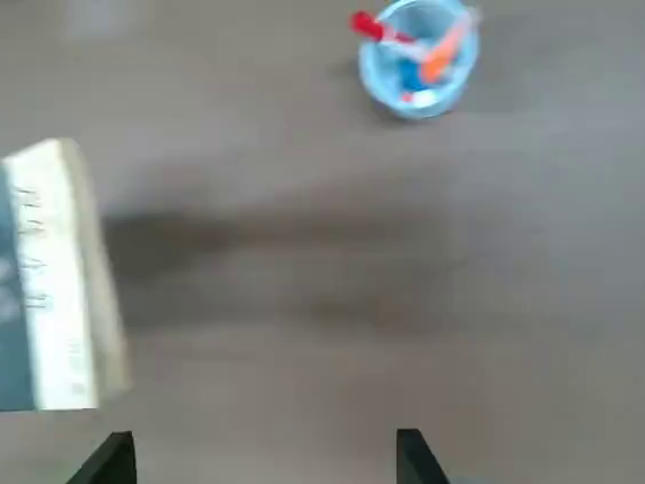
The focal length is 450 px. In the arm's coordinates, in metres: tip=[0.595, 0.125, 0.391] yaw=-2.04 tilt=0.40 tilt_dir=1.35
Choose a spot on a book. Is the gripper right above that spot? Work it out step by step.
Book: at (25, 335)
Where the gripper would land: (416, 258)
Error right in the picture ≈ -0.219 m
Error up in the picture ≈ -0.016 m
Picture right, in the arm's axes = (cos(yaw), sin(yaw)) = (cos(-2.04), sin(-2.04)) = (-0.452, -0.892)
Picture up, in the arm's axes = (-sin(yaw), cos(yaw)) = (0.892, -0.452)
Move = error right × picture right + error up × picture up = -0.219 × (-0.452, -0.892) + (-0.016) × (0.892, -0.452) = (0.085, 0.203) m
New position = tip + move = (0.595, 0.125) + (0.085, 0.203) = (0.680, 0.328) m
Length of the move = √(0.085² + 0.203²) = 0.220 m
Lined up (within 0.02 m)? 0.220 ≥ 0.02, so no
